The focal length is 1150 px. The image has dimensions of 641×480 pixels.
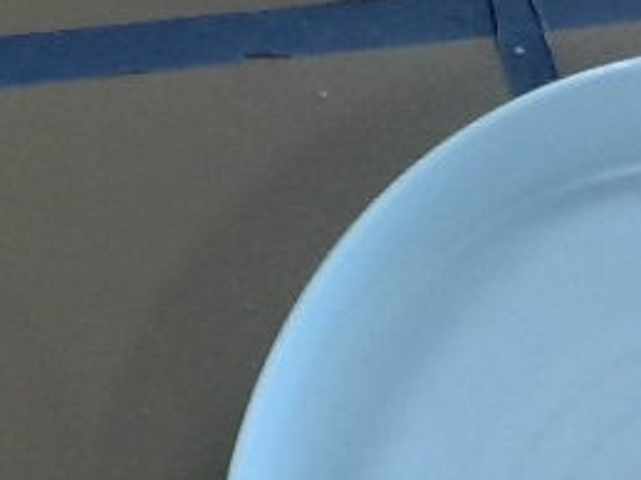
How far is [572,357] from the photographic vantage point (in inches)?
7.72

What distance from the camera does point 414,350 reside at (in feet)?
0.623

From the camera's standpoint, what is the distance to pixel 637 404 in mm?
197

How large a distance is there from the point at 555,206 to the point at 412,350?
35 mm

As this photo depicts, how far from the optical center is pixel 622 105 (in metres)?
0.197

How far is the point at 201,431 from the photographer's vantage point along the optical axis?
7.28 inches

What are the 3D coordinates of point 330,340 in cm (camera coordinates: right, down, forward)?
(0.1, 1.5, 18.3)

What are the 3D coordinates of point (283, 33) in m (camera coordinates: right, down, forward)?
(-0.006, -0.037, 0.205)

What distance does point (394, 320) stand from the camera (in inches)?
7.43

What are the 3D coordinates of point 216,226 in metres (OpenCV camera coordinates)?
(-0.017, -0.002, 0.193)

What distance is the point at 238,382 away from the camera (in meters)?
0.188

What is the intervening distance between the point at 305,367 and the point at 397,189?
0.102ft

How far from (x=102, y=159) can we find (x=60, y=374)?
0.037 metres

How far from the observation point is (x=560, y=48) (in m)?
0.215

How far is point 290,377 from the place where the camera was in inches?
7.04

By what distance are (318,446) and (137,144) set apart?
0.189ft

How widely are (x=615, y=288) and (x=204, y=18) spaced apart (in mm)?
83

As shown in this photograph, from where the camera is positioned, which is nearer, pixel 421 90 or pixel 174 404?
pixel 174 404
